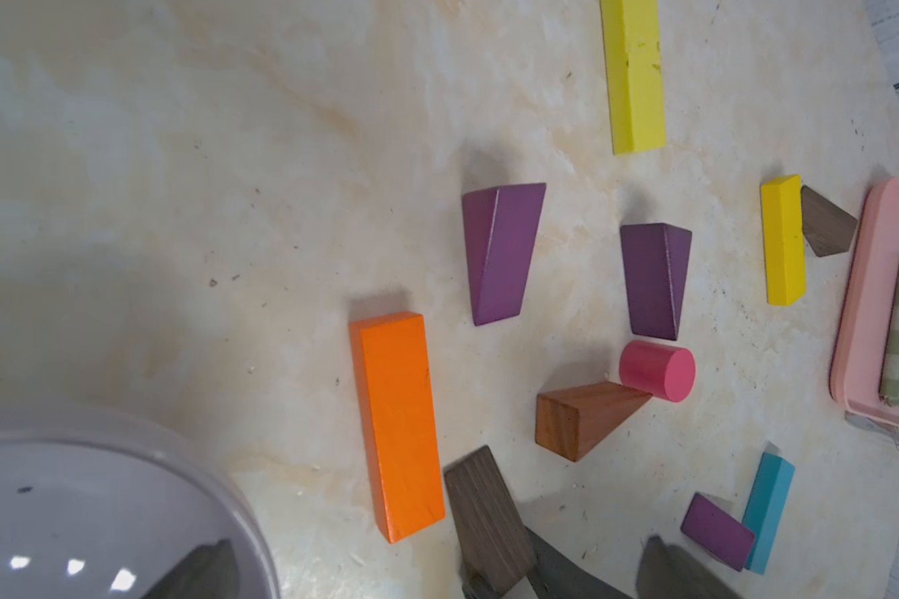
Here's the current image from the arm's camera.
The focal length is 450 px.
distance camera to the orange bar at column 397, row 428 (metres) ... 0.190
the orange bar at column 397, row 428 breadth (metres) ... 0.031
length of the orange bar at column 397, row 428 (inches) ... 3.6
